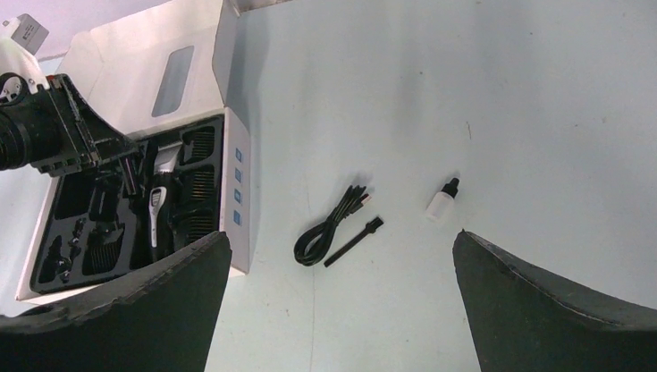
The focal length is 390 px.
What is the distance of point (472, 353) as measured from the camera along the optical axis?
34.0 cm

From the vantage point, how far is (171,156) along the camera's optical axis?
1.682 ft

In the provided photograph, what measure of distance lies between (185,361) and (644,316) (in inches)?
4.32

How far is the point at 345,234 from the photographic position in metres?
0.432

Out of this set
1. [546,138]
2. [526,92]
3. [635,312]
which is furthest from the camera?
[526,92]

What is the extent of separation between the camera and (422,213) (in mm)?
417

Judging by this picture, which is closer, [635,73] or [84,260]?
[635,73]

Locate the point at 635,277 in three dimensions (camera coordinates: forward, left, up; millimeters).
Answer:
(327, -274, -82)

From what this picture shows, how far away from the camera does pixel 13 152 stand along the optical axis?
1.149 feet

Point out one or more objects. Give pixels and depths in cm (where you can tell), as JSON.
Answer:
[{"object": "black coiled cord", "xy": [329, 228]}, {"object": "thin black brush", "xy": [353, 240], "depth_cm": 42.4}, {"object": "small white bottle", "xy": [442, 201], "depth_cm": 40.2}]

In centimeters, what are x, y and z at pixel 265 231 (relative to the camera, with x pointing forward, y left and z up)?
(46.6, 7.5, -5.5)

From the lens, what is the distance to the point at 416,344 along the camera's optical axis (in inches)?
14.10

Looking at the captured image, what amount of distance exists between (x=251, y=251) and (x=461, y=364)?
25.8cm

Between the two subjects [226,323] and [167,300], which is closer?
[167,300]

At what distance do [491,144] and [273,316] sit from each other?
12.13 inches

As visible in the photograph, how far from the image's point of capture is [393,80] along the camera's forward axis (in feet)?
1.684

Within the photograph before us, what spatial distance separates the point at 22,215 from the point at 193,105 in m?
0.349

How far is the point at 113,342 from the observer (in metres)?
0.075
